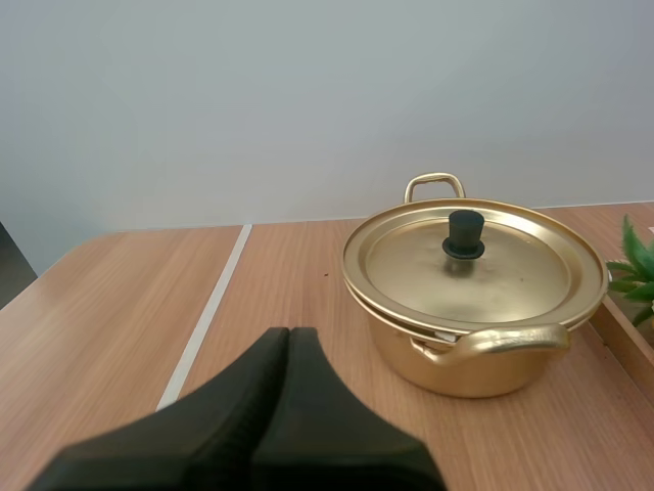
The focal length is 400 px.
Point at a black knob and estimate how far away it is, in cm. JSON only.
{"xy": [464, 244], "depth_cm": 26.3}
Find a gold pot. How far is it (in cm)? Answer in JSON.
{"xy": [473, 294], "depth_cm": 23.9}
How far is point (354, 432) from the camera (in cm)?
6.1
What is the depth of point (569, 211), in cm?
46.3
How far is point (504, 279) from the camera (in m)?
0.25
